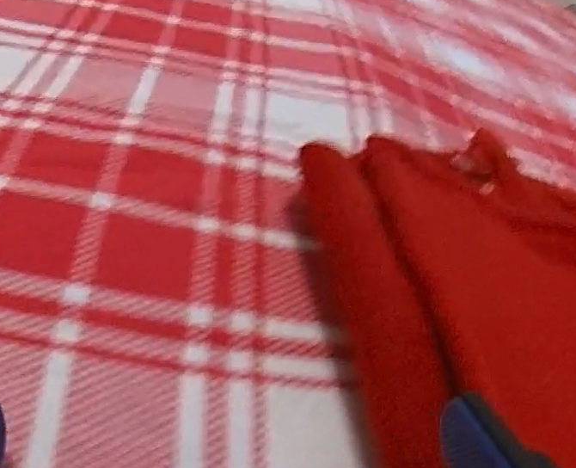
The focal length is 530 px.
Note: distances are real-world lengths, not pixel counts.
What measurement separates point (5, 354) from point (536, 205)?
0.901 ft

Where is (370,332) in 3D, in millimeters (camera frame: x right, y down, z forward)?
(25, 29, 154)

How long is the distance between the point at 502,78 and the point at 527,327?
0.315 meters

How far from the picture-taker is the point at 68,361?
0.434 ft

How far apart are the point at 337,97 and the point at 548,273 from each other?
141 millimetres

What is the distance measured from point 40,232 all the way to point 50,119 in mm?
63

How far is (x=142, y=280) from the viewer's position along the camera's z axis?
0.160 m

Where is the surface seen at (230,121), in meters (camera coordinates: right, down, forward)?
(-0.025, -0.051, 0.235)

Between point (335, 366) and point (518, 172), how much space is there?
0.189 m

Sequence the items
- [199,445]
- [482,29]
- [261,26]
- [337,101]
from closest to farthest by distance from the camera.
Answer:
1. [199,445]
2. [337,101]
3. [261,26]
4. [482,29]

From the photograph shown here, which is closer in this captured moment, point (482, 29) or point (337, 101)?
point (337, 101)

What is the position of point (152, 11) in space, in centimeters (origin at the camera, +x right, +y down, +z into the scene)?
(-7.7, -13.3, 28.7)

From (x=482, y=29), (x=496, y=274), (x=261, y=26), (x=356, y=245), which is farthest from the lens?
(x=482, y=29)

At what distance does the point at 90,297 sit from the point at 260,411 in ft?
0.199

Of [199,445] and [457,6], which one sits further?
[457,6]

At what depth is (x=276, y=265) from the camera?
187 mm

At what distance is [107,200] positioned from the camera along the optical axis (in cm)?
17.7

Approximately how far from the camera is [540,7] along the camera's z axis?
3.084 ft

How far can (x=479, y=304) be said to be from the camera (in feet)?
0.577

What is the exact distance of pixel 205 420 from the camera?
137mm

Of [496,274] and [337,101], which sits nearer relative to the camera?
[496,274]

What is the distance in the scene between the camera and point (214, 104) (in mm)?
240

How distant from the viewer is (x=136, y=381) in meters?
0.137
